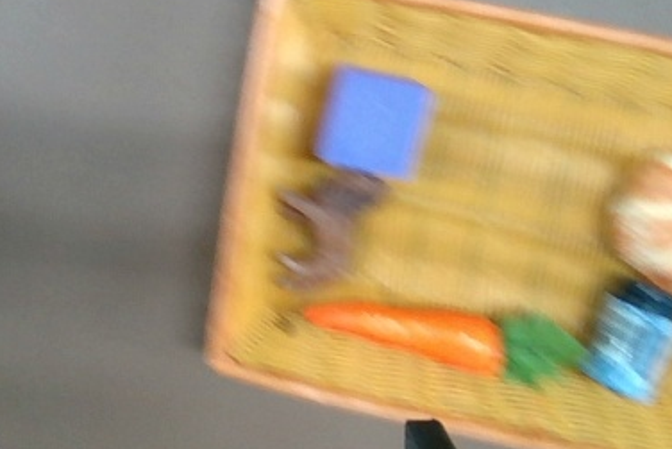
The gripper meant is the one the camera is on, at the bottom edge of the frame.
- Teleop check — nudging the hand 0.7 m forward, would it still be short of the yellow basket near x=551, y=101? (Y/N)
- N.
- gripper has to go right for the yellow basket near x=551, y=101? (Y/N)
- Y.
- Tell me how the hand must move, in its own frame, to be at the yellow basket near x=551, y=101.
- Right by 0.230 m, up by 0.077 m and forward by 0.342 m.
